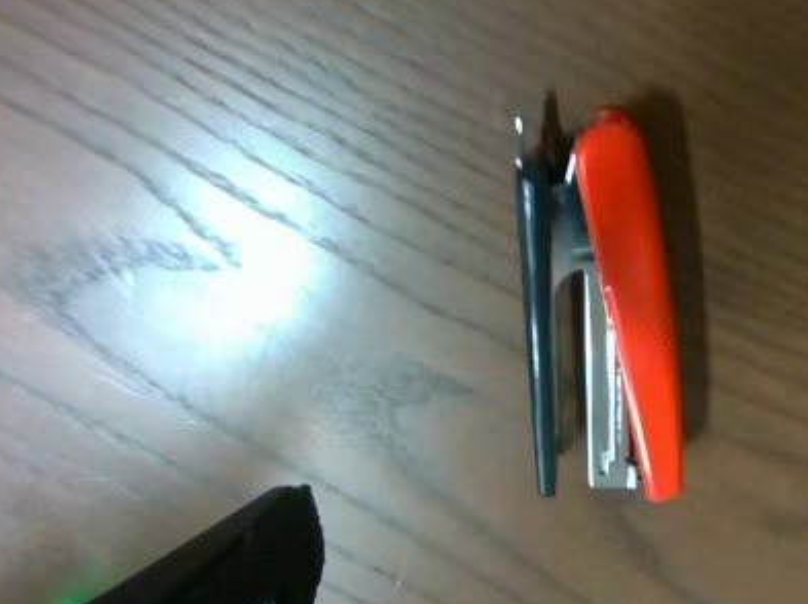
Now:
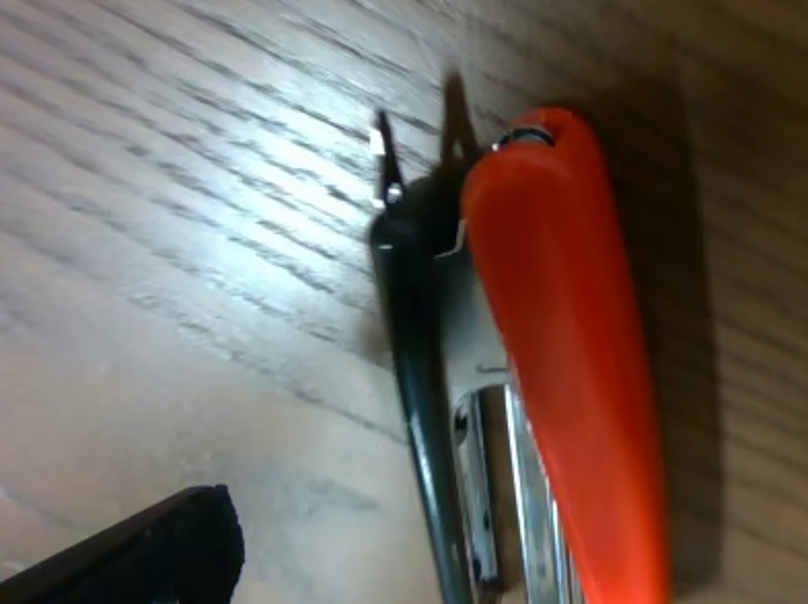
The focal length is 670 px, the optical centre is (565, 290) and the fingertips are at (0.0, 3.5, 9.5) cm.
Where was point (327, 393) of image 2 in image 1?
[446, 305]
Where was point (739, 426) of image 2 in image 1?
[716, 310]
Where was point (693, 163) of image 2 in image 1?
[689, 145]
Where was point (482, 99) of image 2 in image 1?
[566, 106]
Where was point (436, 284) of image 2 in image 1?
[551, 205]
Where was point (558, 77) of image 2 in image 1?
[612, 94]
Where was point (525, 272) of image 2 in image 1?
[608, 189]
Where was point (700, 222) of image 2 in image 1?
[693, 178]
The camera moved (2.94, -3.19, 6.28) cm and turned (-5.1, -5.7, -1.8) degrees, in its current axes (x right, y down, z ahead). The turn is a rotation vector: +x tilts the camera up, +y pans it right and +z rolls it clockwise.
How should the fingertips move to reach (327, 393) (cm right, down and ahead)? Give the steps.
Match in image 1: (446, 305)
Lens distortion: small
With the camera's turn undone = (446, 305) rotated by (5.1, 5.7, 1.8) degrees = (514, 243)
Shift in x = 514 − 327 = 187 px
Pixels from centre = 514 − 565 = -51 px
Depth = (focal length × move right − pixels from centre × move ahead) ÷ shift = (670 × 2.94 − (-51) × 6.28) ÷ 187 = (1969.8 − (-320.28)) ÷ 187 = 2290.08 ÷ 187 = 12.2 cm
Right of the camera = (x − centre x) × depth ÷ focal length = (327 − 565) × 12.2 ÷ 670 = -4.3 cm
Down from the camera = (y − centre y) × depth ÷ focal length = (393 − 290) × 12.2 ÷ 670 = 1.9 cm
From the fingertips = (right, down, depth) − fingertips = (-4.3, 1.9, 12.2) − (0.0, 3.5, 9.5) = (-4.3, -1.6, 2.7) cm
Is that point where the fingertips would close? no
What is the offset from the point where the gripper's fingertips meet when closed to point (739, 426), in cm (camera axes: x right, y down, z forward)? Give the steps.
Match in image 1: (716, 310)
Lens distortion: small
With the camera's turn undone = (716, 310) rotated by (5.1, 5.7, 1.8) degrees = (788, 256)
Shift in y = 256 − 426 = -170 px
Pixels from centre = 256 − 290 = -34 px
Depth = (focal length × move down − pixels from centre × move ahead) ÷ shift = (670 × (-3.19) − (-34) × 6.28) ÷ (-170) = (-2137.3 − (-213.52)) ÷ (-170) = -1923.78 ÷ (-170) = 11.3 cm
Right of the camera = (x − centre x) × depth ÷ focal length = (739 − 565) × 11.3 ÷ 670 = 2.9 cm
Down from the camera = (y − centre y) × depth ÷ focal length = (426 − 290) × 11.3 ÷ 670 = 2.3 cm
From the fingertips = (right, down, depth) − fingertips = (2.9, 2.3, 11.3) − (0.0, 3.5, 9.5) = (2.9, -1.2, 1.8) cm
Is that point where the fingertips would close? no
